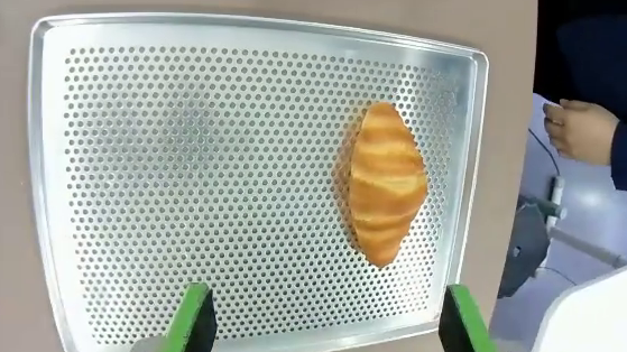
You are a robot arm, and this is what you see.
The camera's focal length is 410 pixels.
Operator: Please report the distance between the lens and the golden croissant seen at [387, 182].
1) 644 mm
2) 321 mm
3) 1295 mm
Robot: 2
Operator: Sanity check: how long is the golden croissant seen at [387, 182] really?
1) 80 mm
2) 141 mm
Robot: 2
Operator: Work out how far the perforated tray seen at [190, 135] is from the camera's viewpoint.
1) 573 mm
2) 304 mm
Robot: 2
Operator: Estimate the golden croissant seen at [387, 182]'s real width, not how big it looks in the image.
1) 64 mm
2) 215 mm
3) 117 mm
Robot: 1
